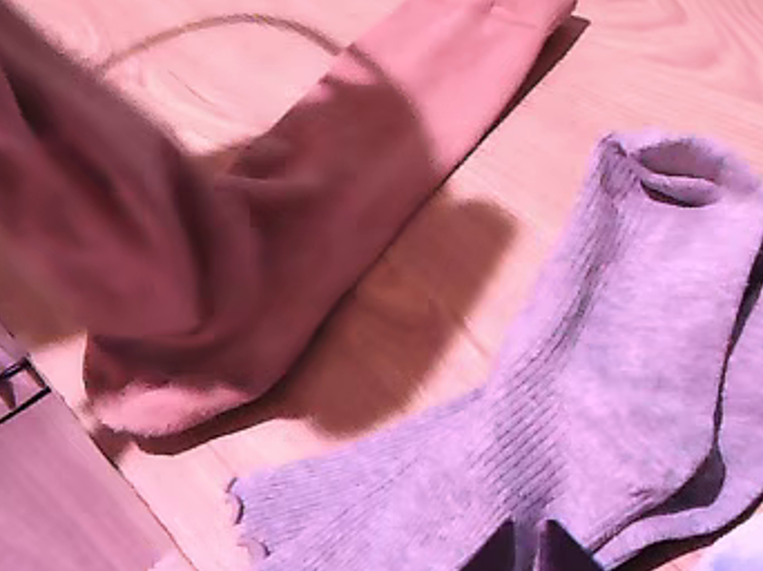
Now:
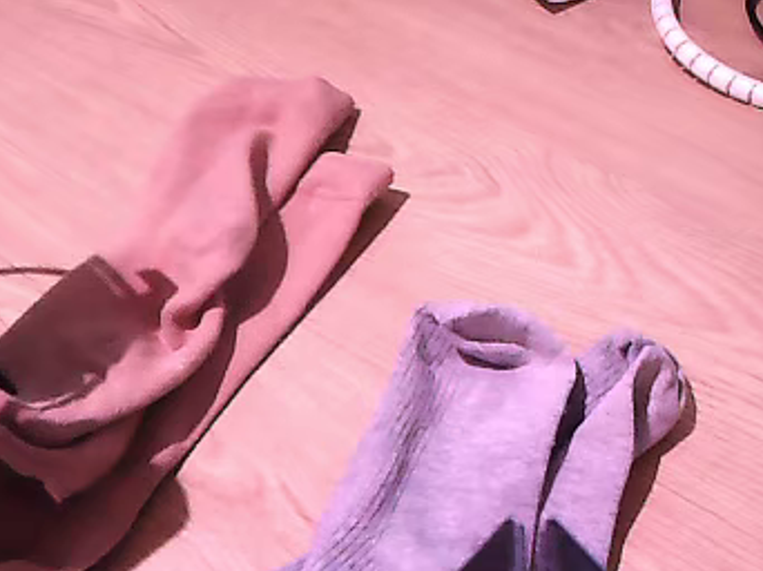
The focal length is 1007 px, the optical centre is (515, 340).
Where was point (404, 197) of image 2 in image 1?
[585, 24]
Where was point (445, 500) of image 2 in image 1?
[627, 338]
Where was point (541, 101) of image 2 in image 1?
out of view
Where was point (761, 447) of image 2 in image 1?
out of view
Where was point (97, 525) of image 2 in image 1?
[278, 343]
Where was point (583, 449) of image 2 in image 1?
out of view
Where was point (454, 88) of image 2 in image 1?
out of view
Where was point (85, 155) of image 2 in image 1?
out of view
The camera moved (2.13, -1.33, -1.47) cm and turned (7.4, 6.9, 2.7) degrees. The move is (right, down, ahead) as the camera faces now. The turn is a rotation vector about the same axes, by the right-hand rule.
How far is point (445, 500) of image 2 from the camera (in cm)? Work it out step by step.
In image 1: (627, 338)
Lens distortion: small
Corrected for the turn = (627, 338) rotated by (-7.4, -6.9, -2.7) degrees = (508, 466)
Shift in x = 508 − 445 = 63 px
Pixels from centre = 508 − 515 = -7 px
Depth = (focal length × move right − pixels from centre × move ahead) ÷ shift = (1007 × 2.13 − (-7) × (-1.47)) ÷ 63 = (2144.91 − 10.29) ÷ 63 = 2134.62 ÷ 63 = 33.9 cm
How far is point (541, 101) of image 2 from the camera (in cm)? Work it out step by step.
In image 1: out of view, so can't triangulate
Depth ≈ 51.2 cm
